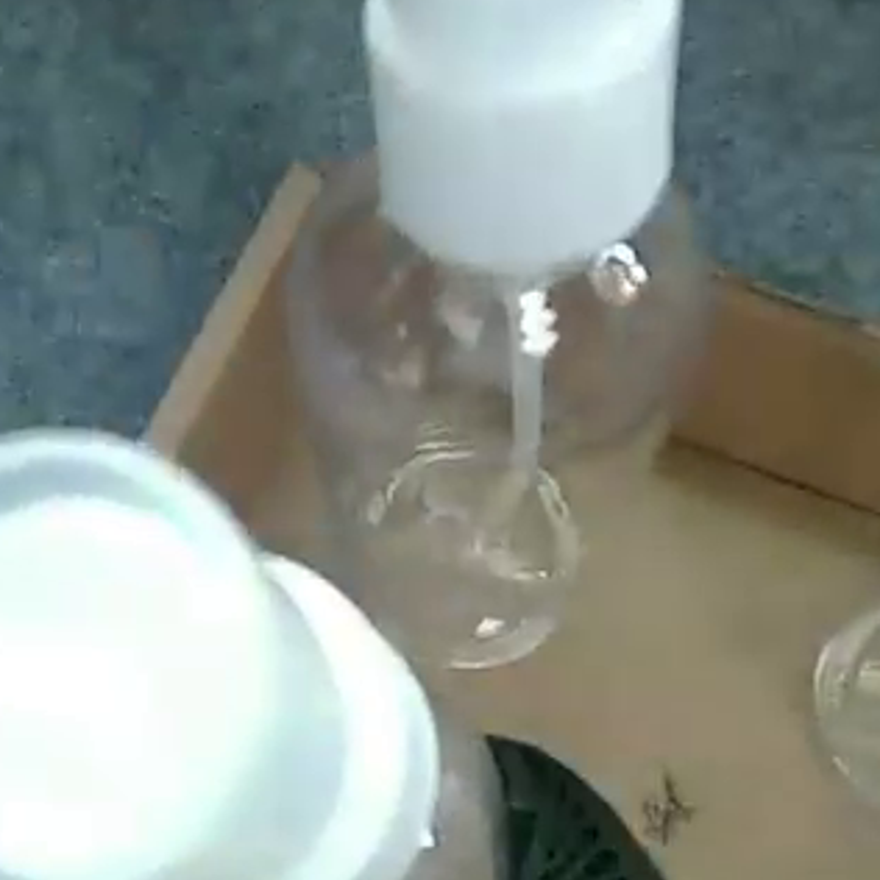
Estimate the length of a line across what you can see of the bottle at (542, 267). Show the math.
Physical size ≈ 3.9 cm
Edges: (291, 267), (703, 267)
Size in pixels = 703 − 291 = 412 px
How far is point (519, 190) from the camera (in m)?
0.090
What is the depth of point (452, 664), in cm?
19.0
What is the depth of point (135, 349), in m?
0.218
